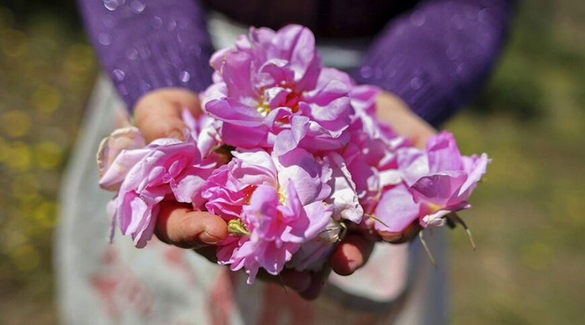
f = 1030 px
How wide does the hand have to open to take the pink rose flower seen at 276,207 in m?
Best guess: 0.068 meters.

Check the length of the pile of pink roses. Report lengths in m.
Around 0.193 meters, longest side.

